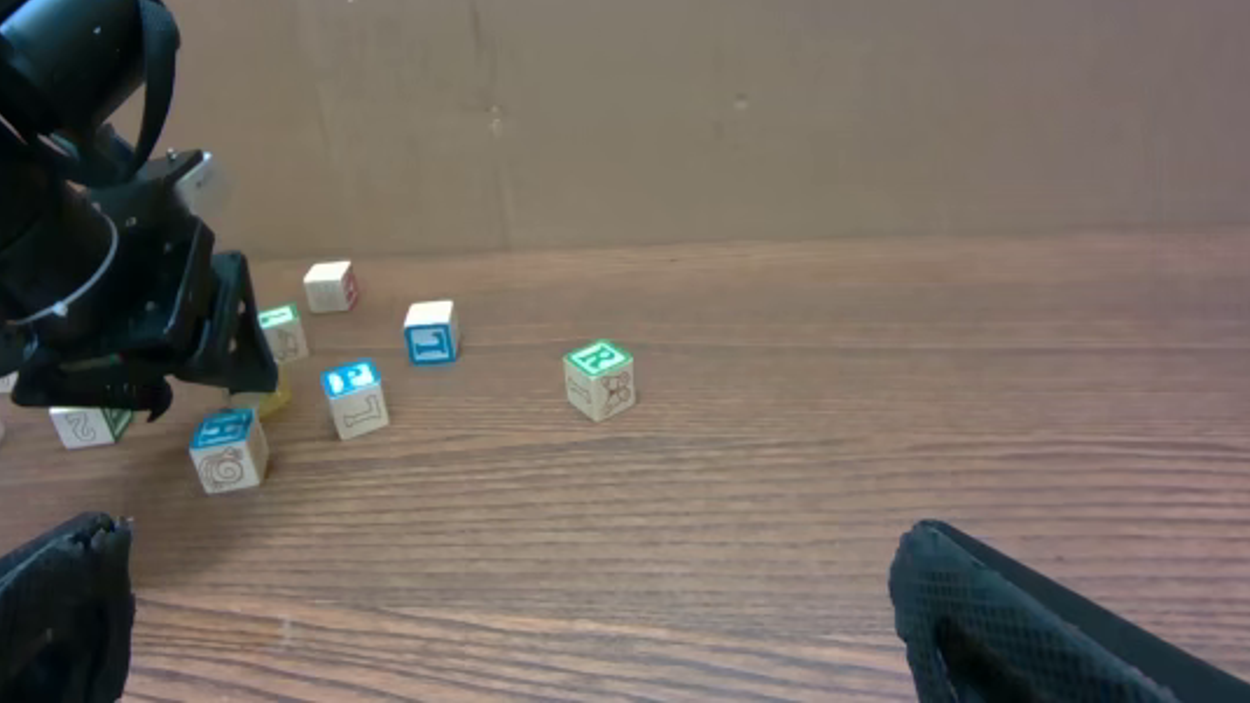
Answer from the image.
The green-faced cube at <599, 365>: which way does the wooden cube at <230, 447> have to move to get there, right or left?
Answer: right
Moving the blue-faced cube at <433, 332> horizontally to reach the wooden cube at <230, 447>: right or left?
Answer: left
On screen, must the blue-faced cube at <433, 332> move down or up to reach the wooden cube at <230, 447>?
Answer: down
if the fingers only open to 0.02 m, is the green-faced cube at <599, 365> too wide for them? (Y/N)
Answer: Y
